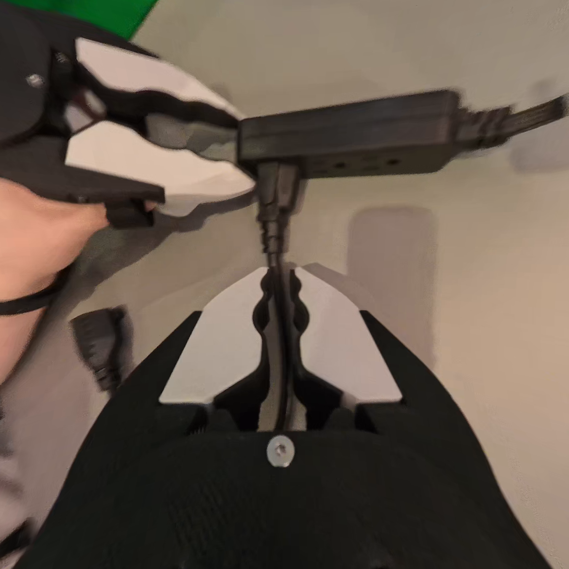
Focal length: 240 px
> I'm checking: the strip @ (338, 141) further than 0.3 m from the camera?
nope
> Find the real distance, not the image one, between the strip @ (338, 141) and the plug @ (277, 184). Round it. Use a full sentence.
The strip @ (338, 141) and the plug @ (277, 184) are 0.04 m apart.
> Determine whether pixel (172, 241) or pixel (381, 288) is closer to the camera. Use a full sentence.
Of pixel (172, 241) and pixel (381, 288), the shallower in depth is pixel (381, 288).
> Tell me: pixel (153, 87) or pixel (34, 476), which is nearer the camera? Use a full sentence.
Of pixel (153, 87) and pixel (34, 476), the one in front from the camera's view is pixel (153, 87).
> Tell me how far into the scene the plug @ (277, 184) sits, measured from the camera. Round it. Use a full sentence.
The z-distance from the camera to the plug @ (277, 184) is 0.14 m.
